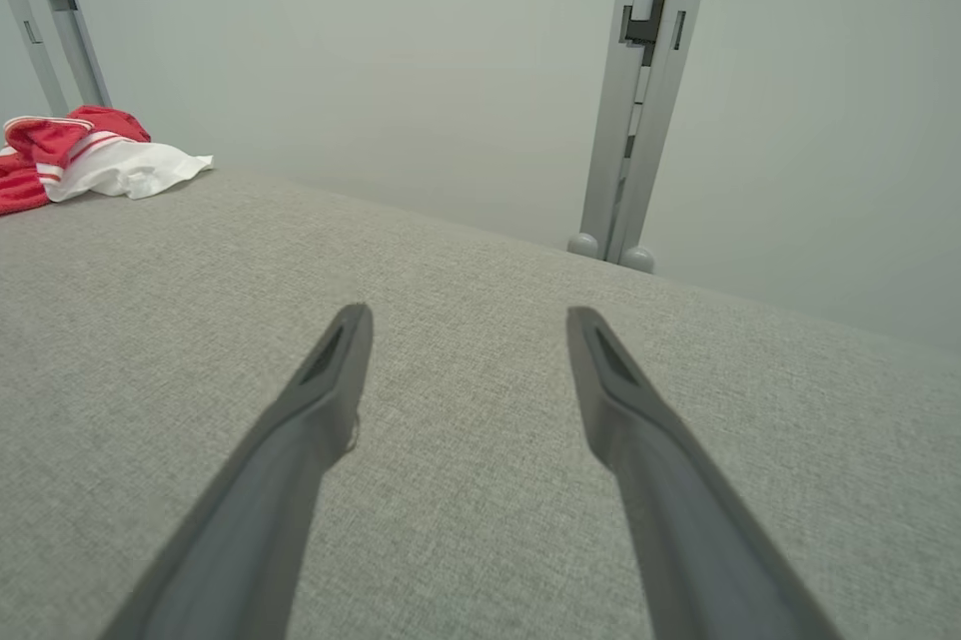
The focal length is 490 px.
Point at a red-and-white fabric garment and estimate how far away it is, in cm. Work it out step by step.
Location: (86, 152)
Opposite edges: (30, 117), (42, 204)
Apparent size = sqrt((42 - 30)^2 + (204 - 117)^2) = 88 px
Physical size ≈ 7.2 cm
Distance = focal length * physical size / apparent size = 490 * 7.2 / 88 = 40.1 cm
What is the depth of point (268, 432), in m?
0.073
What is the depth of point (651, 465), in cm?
7.0
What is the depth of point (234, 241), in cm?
34.1
